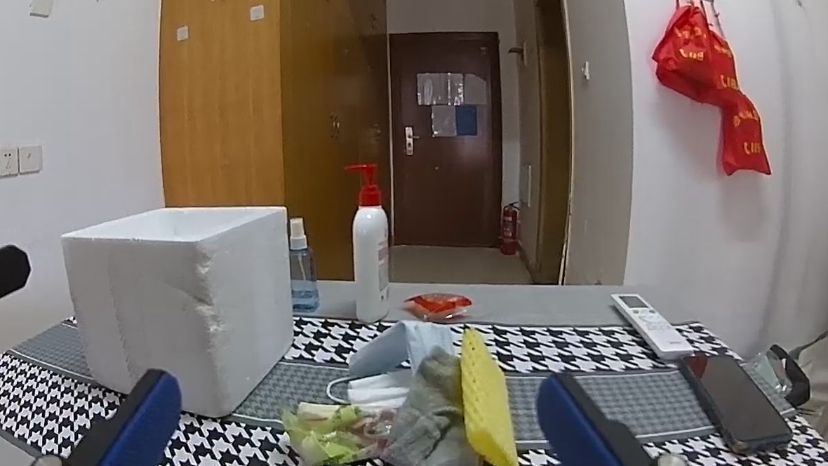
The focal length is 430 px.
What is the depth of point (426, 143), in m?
3.909
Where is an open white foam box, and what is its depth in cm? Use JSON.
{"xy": [182, 306], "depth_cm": 32.2}
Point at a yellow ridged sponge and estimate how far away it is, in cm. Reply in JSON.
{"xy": [488, 415], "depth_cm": 26.1}
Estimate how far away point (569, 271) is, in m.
2.039
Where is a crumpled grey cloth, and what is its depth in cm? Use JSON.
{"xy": [431, 425], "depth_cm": 28.6}
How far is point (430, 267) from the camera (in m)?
3.399
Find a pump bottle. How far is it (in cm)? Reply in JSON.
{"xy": [370, 257], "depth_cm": 52.9}
